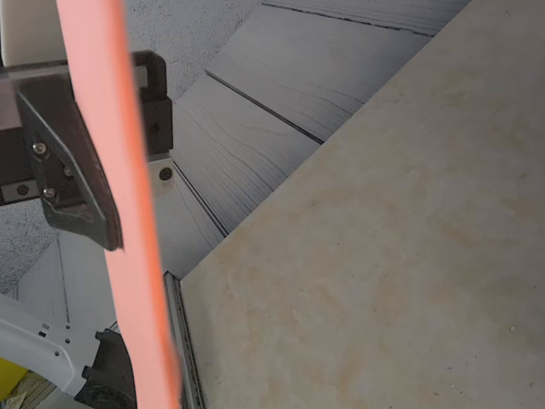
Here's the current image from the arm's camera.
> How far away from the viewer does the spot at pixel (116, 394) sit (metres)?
approx. 0.437 meters
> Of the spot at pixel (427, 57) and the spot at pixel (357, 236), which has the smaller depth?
the spot at pixel (357, 236)
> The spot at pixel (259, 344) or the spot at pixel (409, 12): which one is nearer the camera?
the spot at pixel (259, 344)
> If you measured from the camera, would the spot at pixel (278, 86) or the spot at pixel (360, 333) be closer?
the spot at pixel (360, 333)
